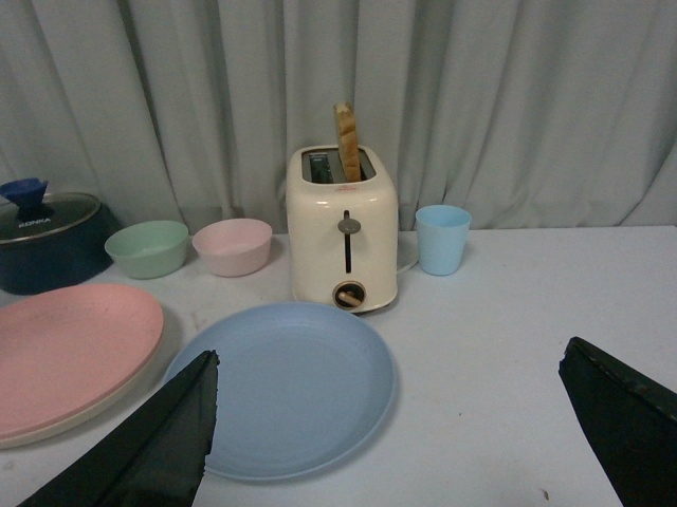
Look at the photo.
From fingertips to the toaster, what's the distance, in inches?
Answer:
Roughly 13.9 inches.
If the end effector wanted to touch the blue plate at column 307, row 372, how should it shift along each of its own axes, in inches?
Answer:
Left: 1.7 inches, down: 10.1 inches, forward: 9.8 inches.
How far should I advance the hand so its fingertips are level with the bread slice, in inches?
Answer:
Roughly 17.2 inches.
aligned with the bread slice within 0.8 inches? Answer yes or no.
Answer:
No.
